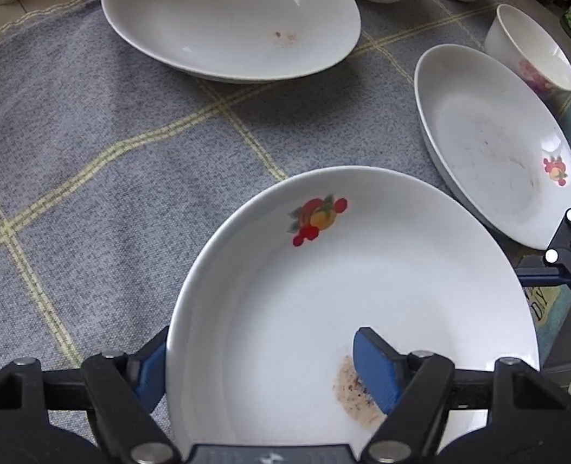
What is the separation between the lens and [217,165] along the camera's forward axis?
22.3 centimetres

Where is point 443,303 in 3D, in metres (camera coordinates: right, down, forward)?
(0.079, 0.035, 0.188)

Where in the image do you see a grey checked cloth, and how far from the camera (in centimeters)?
(32, 157), 19.2 centimeters

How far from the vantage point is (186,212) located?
198 millimetres

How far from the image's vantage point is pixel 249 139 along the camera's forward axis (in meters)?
0.234

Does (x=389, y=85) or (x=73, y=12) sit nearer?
(x=73, y=12)

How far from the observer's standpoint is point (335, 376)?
161mm

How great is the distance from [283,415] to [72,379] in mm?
89

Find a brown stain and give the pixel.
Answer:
[355,394]

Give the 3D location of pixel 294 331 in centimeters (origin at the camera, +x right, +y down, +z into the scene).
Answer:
(0.4, 4.1, 16.2)

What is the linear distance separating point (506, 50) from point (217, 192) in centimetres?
29.5

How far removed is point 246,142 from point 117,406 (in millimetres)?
184

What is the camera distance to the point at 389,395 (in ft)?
0.346

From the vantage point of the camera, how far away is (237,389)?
0.143m

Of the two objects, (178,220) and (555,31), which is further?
(555,31)

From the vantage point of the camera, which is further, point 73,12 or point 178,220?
point 73,12

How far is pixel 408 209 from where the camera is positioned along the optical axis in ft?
0.593

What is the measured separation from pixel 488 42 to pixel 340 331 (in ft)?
1.084

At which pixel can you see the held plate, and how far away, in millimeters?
[329, 296], 172 millimeters

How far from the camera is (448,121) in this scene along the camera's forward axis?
0.287 meters
